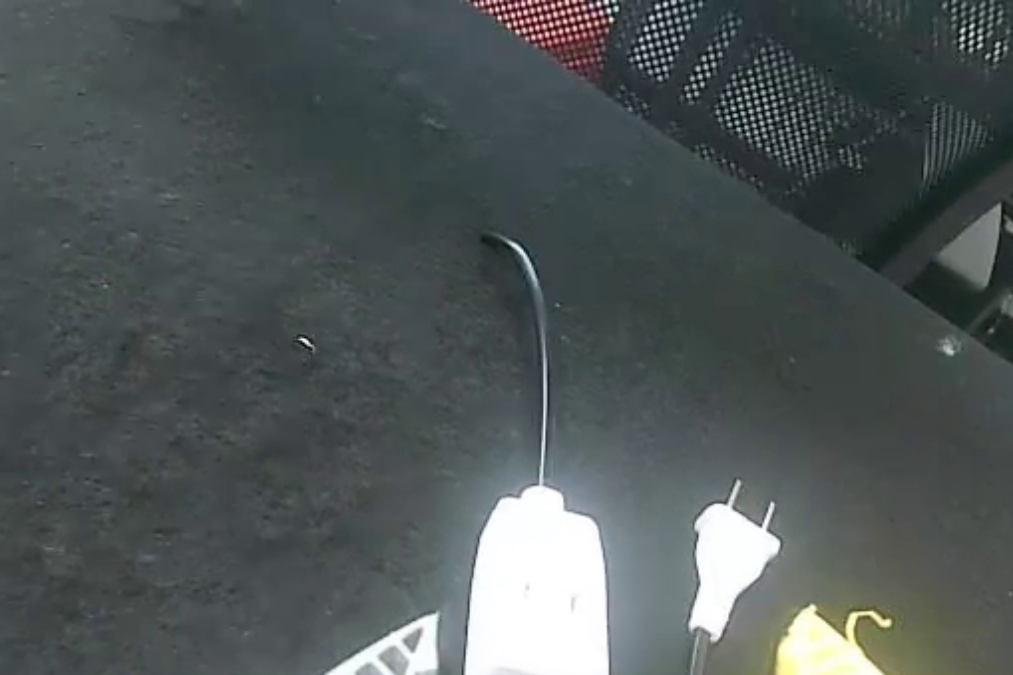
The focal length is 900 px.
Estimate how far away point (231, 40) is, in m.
0.34
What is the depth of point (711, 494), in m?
0.28
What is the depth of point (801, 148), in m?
0.54
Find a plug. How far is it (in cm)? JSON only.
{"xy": [735, 546], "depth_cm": 26.3}
